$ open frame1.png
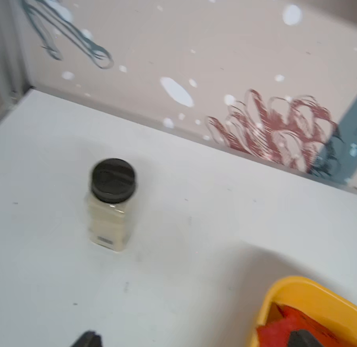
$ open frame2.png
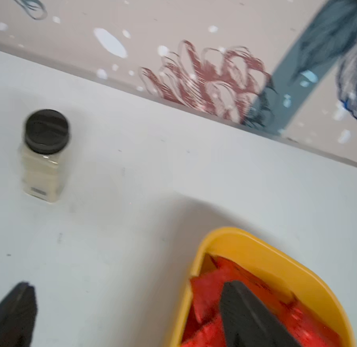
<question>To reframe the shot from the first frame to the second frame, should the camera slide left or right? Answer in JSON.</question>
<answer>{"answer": "right"}</answer>
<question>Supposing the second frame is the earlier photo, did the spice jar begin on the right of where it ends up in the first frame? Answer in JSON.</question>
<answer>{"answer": "no"}</answer>
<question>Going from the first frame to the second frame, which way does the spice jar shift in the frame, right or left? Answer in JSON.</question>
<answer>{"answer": "left"}</answer>
